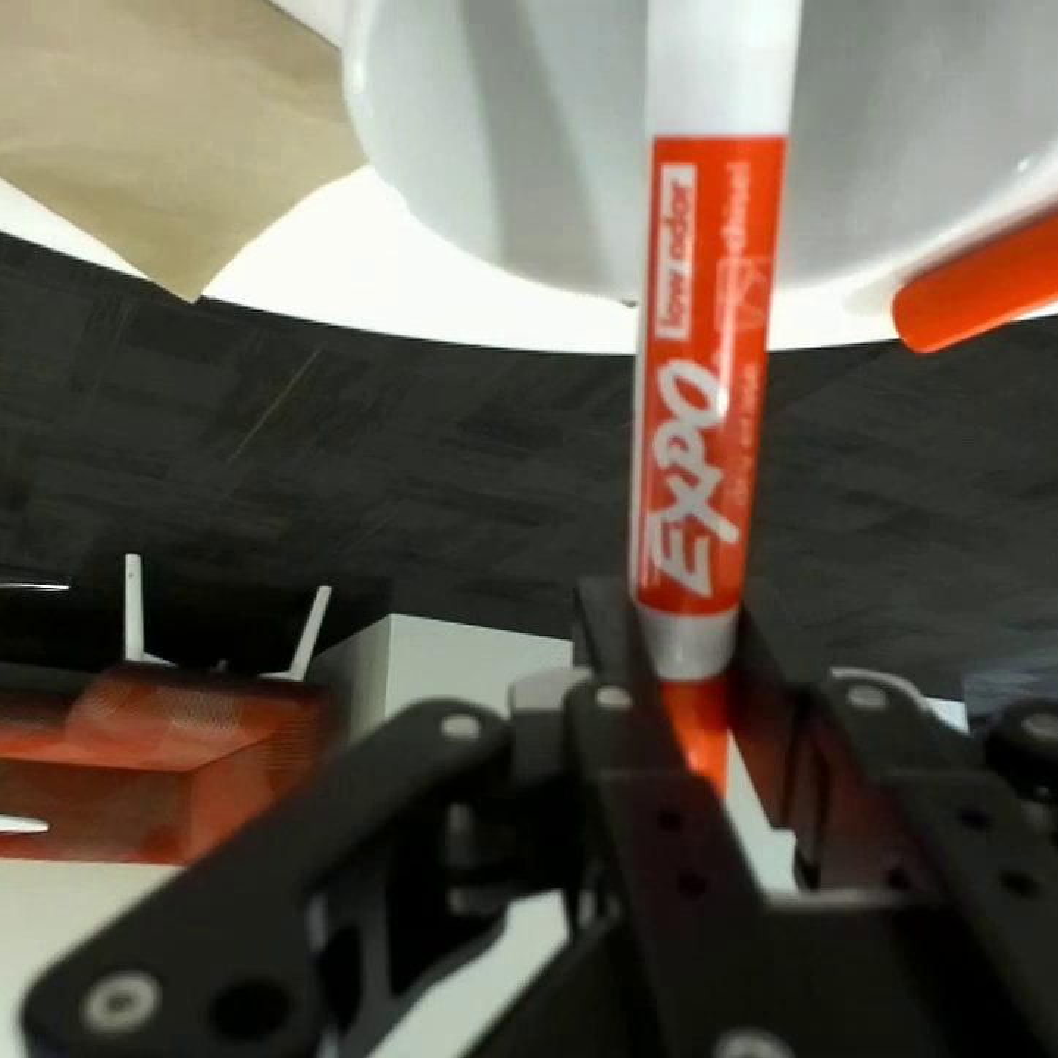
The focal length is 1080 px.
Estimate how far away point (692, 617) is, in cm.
14.9
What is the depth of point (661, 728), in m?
0.121
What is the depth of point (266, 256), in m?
0.337
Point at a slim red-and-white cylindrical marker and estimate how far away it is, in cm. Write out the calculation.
Position in the image: (707, 384)
Endpoints: (640, 337), (765, 341)
Apparent size = √((765 - 640)² + (341 - 337)²) = 125 px
Actual size ≈ 1.5 cm
Depth = focal length × actual size / apparent size = 1080 × 1.5 / 125 = 13.0 cm
